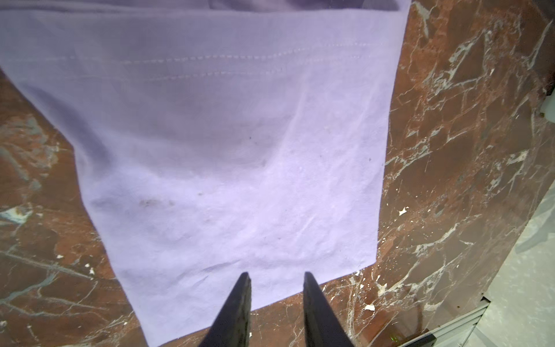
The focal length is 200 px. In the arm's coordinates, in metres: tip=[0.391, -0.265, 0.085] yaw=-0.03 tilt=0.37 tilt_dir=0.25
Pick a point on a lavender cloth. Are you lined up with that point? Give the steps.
Lavender cloth: pixel (220, 114)
Spot straight below the gripper: (245, 215)
Offset right in the picture ≈ -0.011 m
Offset up in the picture ≈ 0.069 m
Picture right, in the arm's axes = (cos(yaw), sin(yaw)) = (cos(-0.03), sin(-0.03)) = (1.000, -0.030)
Picture up, in the arm's axes = (-sin(yaw), cos(yaw)) = (0.030, 1.000)
Move = offset right × picture right + offset up × picture up = -0.011 × (1.000, -0.030) + 0.069 × (0.030, 1.000) = (-0.009, 0.069) m
Target = tip + move = (0.391, -0.265) + (-0.009, 0.069) = (0.382, -0.196) m
Length of the move = √((-0.009)² + 0.069²) = 0.070 m
Lined up (within 0.02 m)? 0.070 ≥ 0.02, so no
